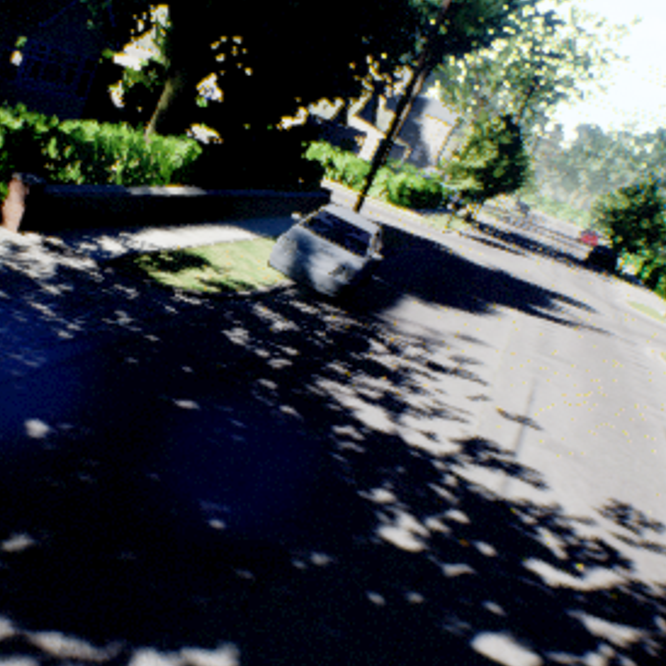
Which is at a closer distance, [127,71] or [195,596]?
[195,596]

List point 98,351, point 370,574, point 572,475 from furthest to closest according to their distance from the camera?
point 572,475
point 98,351
point 370,574

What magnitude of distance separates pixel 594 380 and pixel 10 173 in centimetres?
1466

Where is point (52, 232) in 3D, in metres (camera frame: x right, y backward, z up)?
(-4.95, -12.95, 1.79)

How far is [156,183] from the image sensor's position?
17894mm

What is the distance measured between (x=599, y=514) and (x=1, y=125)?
34.7 ft

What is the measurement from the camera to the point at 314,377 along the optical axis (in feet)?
38.9

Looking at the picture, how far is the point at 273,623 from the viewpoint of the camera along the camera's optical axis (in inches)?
238

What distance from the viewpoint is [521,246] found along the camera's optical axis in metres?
55.2

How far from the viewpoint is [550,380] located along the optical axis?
18534 millimetres

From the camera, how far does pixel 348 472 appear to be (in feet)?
30.3

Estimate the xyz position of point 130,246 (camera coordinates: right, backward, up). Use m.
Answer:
(-3.84, -14.15, 1.64)

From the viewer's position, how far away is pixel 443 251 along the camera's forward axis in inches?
1360

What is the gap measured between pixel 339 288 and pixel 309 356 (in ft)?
12.8

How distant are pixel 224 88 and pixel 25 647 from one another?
2527 cm

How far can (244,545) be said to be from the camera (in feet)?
22.4

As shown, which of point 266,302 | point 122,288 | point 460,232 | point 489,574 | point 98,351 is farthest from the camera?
point 460,232

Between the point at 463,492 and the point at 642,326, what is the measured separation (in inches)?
1118

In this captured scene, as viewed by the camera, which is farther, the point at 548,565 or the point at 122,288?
the point at 122,288

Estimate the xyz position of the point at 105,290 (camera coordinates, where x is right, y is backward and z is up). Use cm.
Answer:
(-347, -1139, 65)

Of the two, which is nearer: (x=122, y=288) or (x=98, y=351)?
(x=98, y=351)

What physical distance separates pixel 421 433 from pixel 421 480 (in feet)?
5.35

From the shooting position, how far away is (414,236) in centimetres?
3565
